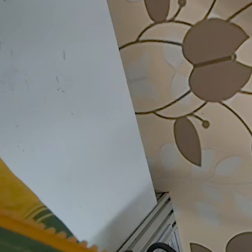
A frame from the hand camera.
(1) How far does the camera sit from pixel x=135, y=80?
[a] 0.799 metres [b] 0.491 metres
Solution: a
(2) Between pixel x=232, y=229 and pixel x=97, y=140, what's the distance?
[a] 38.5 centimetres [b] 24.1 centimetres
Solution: a
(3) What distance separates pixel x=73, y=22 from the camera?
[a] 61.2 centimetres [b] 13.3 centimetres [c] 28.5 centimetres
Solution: a
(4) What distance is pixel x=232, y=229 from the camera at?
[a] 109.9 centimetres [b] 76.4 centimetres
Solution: b
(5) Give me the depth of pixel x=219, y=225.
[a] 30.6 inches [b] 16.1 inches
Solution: a
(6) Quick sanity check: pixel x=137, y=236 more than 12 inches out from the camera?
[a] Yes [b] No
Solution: a
